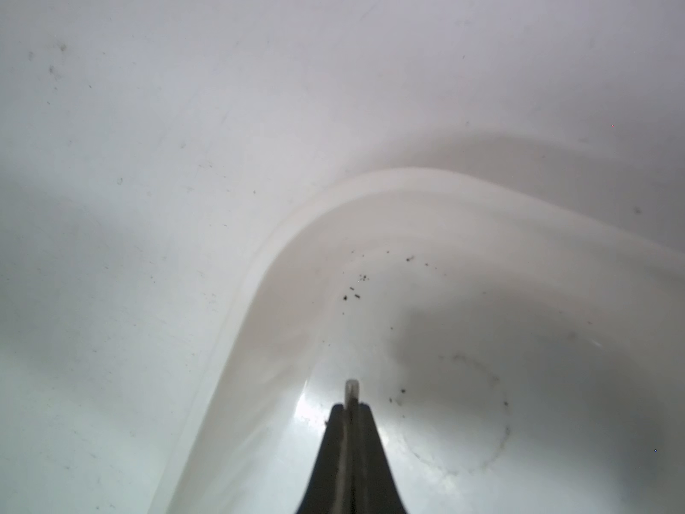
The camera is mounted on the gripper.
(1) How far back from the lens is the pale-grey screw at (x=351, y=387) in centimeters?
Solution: 13.2
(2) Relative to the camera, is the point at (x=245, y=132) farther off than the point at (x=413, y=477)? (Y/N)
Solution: Y
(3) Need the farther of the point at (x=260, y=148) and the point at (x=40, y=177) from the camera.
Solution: point at (x=40, y=177)
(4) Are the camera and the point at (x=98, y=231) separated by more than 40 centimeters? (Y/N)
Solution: N
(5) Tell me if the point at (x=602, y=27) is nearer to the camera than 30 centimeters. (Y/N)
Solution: Y
